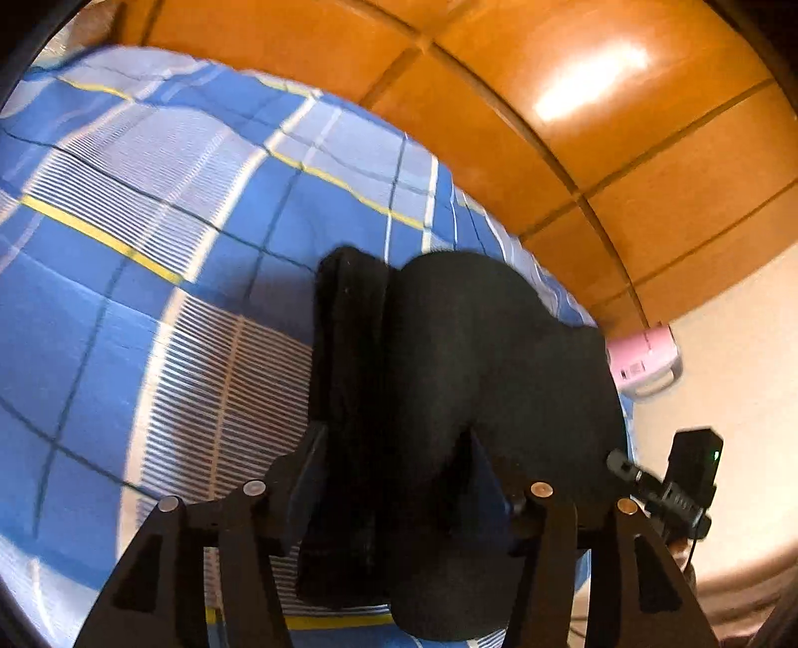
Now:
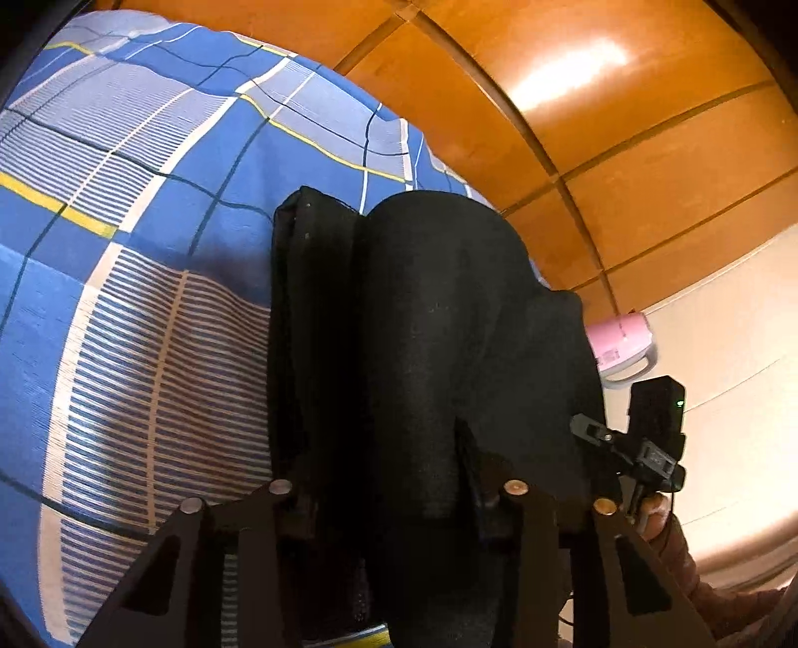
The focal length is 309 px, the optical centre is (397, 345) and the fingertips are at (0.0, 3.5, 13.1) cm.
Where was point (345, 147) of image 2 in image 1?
[374, 189]
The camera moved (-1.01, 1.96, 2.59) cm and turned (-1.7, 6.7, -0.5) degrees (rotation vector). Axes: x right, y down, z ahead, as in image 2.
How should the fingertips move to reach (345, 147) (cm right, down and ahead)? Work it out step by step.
In image 1: (374, 189)
Lens distortion: too large to triangulate
Estimated depth: about 24.6 cm
Right of the camera: about -4.9 cm
Down from the camera: about -18.7 cm
Offset = (right, down, depth) - fingertips = (-4.9, -18.7, 24.6) - (0.0, 3.5, 13.1) = (-4.9, -22.2, 11.5) cm
Would the fingertips close on that exact spot? no
